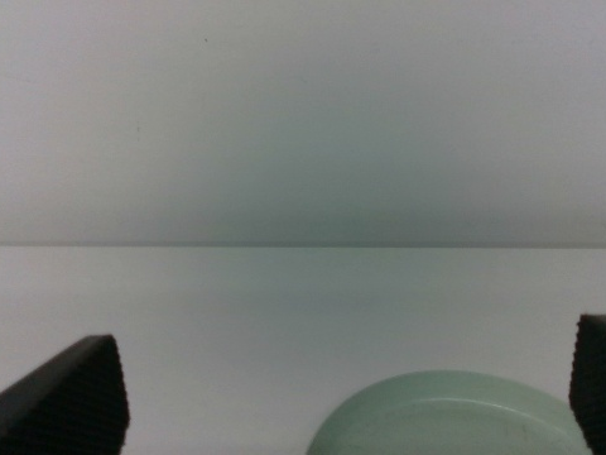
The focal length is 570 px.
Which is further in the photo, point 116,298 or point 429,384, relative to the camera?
point 116,298

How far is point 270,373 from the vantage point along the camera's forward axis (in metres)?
0.429

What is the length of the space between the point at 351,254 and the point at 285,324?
0.142 metres

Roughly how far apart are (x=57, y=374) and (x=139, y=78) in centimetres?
54.3

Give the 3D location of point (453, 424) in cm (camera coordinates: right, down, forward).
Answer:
(10.2, 13.2, 38.2)

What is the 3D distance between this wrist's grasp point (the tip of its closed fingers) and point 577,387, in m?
0.050

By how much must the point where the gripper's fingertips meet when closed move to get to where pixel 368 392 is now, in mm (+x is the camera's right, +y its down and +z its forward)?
(35, 84, 285)

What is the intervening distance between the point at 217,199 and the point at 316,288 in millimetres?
175

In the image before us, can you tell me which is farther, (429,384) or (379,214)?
(379,214)

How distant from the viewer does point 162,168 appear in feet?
2.082

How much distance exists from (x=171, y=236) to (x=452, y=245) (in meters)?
0.327

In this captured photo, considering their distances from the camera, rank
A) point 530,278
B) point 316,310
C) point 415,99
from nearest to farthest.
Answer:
1. point 316,310
2. point 530,278
3. point 415,99

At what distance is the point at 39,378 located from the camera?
3.83 inches

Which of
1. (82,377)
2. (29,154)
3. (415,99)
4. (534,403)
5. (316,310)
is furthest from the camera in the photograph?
(29,154)

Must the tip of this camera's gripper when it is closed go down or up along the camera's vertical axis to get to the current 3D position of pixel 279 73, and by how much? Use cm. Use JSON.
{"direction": "up", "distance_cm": 18.9}

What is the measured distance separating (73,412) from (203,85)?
530 mm

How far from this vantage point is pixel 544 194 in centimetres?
62.2

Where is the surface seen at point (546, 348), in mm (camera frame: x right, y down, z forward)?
(193, 96, 449)

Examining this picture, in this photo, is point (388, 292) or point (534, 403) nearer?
point (534, 403)

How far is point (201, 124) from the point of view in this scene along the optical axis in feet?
2.006

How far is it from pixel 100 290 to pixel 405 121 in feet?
1.139

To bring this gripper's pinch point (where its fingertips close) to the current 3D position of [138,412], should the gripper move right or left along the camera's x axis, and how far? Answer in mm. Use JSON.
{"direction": "left", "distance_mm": 123}

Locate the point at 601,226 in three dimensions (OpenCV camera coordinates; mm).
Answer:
(336, -1, 634)

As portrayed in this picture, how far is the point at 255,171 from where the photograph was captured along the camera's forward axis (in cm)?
62.9

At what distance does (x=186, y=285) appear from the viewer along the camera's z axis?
55.0cm

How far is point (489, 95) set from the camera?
0.581 m

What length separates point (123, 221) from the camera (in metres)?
0.664
